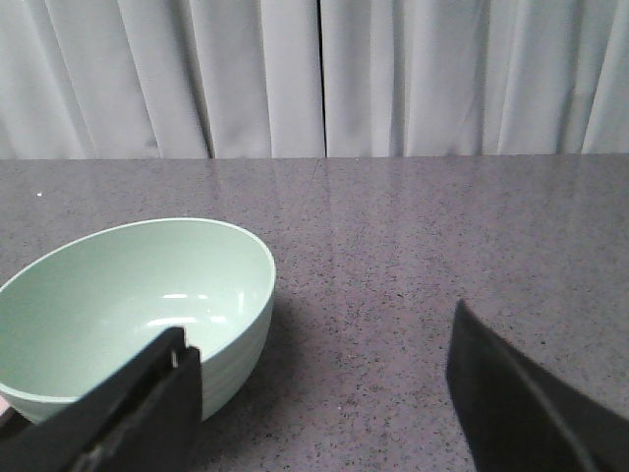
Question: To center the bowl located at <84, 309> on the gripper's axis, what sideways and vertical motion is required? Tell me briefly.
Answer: It's 19.4 cm to the left and 13.7 cm down.

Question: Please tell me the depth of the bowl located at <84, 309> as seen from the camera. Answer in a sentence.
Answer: The camera sees the bowl located at <84, 309> at a depth of 40.6 cm.

